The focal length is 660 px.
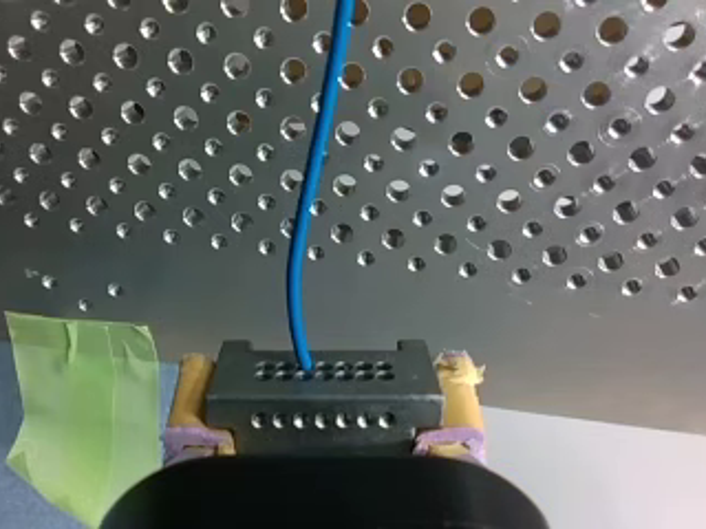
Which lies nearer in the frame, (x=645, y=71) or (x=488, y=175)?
(x=645, y=71)

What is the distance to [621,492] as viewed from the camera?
1.012ft

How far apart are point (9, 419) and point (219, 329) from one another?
0.150m

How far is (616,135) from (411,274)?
0.286 ft

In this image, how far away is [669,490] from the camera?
305mm

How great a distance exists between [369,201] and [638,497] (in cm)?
18.9

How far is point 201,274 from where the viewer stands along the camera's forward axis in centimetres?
27.5

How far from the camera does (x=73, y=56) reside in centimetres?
23.6

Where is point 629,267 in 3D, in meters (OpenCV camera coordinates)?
(0.101, 0.001, 0.251)

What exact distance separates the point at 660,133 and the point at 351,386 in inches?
6.29

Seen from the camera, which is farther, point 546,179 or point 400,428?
point 546,179

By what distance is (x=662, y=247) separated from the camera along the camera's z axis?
0.807 feet

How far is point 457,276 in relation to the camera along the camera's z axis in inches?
10.32

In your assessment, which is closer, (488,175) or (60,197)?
(488,175)

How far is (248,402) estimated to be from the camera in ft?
0.386

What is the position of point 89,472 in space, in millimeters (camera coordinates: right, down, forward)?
(-126, 100, 311)

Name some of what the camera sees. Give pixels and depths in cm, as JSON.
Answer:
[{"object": "black connector", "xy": [323, 402], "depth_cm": 11.8}]

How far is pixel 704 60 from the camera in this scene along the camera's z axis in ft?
0.701
